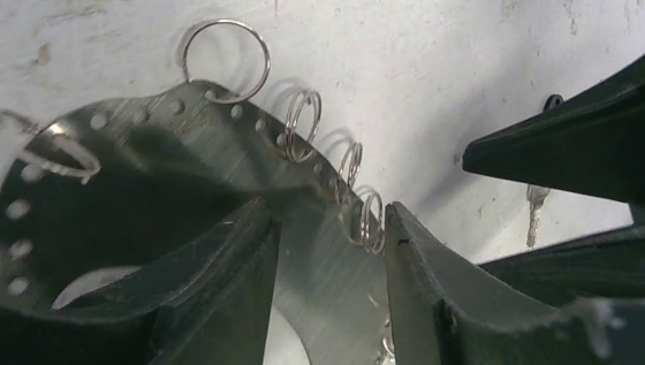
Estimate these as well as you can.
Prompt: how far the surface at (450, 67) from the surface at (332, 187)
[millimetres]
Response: 77 millimetres.

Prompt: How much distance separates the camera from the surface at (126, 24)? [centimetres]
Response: 12.0 centimetres.

